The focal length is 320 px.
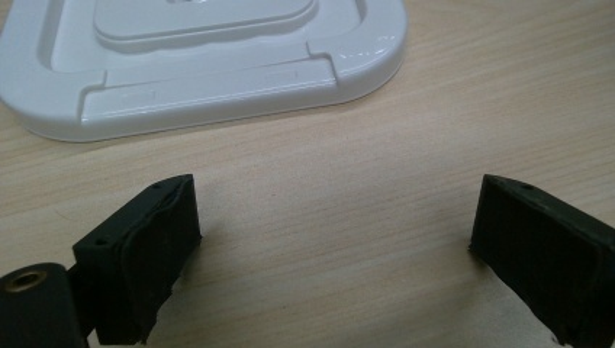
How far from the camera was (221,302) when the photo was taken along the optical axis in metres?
0.094

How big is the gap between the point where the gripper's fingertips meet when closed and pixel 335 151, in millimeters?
17

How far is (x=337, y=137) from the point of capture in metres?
0.121

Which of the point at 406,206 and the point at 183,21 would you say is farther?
the point at 183,21

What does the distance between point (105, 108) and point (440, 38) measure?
144mm

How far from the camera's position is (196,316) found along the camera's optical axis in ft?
0.304

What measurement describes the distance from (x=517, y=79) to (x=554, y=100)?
17mm

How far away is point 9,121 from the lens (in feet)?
0.415

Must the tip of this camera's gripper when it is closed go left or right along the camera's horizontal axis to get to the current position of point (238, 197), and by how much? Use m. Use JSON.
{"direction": "left", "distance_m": 0.034}

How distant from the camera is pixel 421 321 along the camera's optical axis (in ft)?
0.300

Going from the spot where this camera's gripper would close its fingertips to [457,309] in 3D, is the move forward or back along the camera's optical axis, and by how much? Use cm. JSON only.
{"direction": "back", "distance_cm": 2.1}

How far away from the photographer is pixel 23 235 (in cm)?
10.5

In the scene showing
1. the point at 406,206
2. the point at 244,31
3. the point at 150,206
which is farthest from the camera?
the point at 244,31

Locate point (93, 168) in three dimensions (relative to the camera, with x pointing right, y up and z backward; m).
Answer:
(-0.080, 0.002, -0.116)

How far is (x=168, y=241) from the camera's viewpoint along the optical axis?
75 mm

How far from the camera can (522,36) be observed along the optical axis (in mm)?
145

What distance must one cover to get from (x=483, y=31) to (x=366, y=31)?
62 mm

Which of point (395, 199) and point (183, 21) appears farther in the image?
point (183, 21)

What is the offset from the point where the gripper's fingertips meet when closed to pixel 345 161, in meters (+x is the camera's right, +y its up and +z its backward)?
(0.004, 0.012, -0.002)

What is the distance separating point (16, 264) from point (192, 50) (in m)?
0.099

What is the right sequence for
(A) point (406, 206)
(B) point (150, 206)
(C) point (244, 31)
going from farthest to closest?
1. (C) point (244, 31)
2. (A) point (406, 206)
3. (B) point (150, 206)

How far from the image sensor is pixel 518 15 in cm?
15.1

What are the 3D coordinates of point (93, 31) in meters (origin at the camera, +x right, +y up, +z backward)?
(-0.096, 0.065, -0.141)

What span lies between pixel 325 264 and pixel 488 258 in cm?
4.7

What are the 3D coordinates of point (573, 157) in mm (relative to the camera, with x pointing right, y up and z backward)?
(98, 6, -116)

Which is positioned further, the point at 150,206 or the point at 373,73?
the point at 373,73

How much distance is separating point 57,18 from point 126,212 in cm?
13.3
